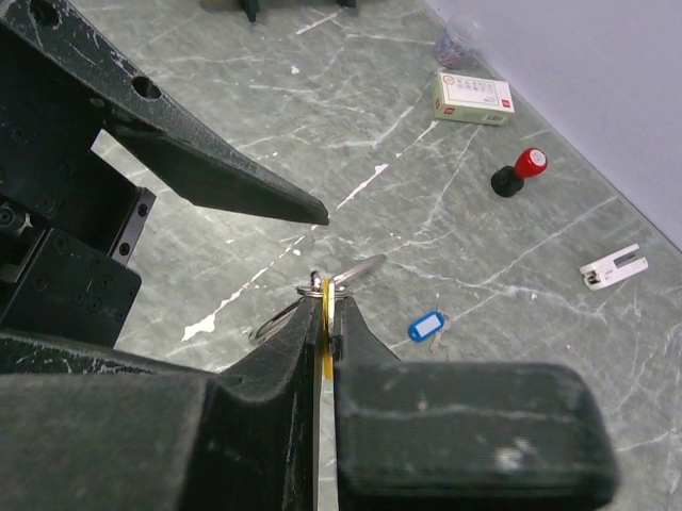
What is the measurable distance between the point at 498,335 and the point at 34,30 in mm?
508

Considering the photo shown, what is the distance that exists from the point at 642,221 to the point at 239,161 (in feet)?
2.301

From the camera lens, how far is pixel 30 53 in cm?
12.7

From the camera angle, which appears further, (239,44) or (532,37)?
(532,37)

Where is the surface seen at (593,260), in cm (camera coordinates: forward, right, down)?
(59.8, 35.1, 1.1)

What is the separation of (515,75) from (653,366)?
0.480 meters

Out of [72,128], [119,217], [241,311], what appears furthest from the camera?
[241,311]

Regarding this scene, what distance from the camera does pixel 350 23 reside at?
0.616 metres

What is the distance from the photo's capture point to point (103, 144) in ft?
1.500

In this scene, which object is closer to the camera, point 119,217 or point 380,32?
point 119,217

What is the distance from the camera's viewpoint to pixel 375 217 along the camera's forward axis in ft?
1.712

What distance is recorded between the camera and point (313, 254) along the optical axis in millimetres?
484

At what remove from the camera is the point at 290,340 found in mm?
101

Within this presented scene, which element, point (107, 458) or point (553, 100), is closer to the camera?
point (107, 458)

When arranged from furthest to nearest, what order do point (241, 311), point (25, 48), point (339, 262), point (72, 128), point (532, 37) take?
point (532, 37) → point (339, 262) → point (241, 311) → point (72, 128) → point (25, 48)

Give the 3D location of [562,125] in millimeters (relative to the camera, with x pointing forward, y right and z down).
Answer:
(667, 342, -205)

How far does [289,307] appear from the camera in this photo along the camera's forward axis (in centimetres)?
44.7

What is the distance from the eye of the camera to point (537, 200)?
60.5 centimetres

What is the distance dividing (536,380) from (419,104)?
611mm

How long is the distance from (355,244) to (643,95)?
448 mm

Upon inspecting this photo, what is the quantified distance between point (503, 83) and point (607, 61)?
0.137 m

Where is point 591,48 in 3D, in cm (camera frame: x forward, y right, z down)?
(57.3, 33.6, -28.3)

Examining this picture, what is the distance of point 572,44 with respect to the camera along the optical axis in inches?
23.11
